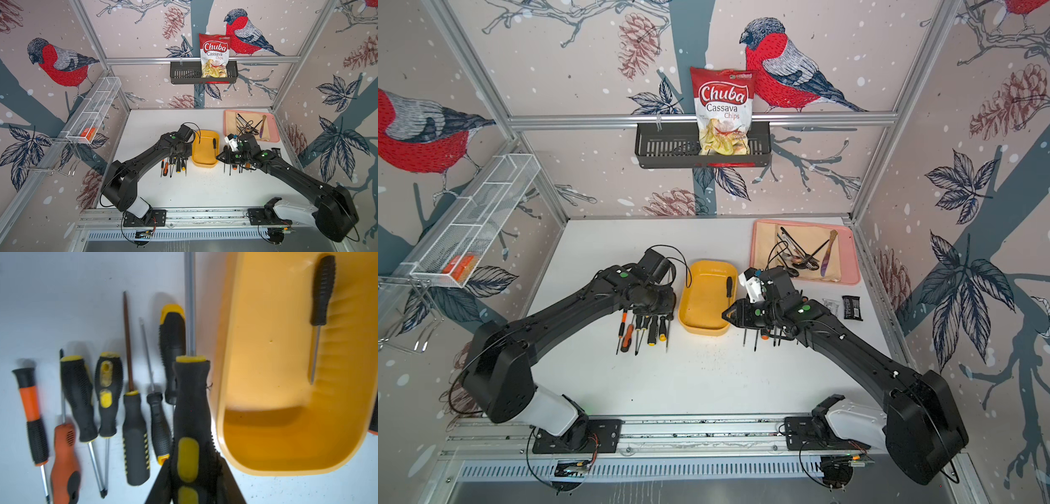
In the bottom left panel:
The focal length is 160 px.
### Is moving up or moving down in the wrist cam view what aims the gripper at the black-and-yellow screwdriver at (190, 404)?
up

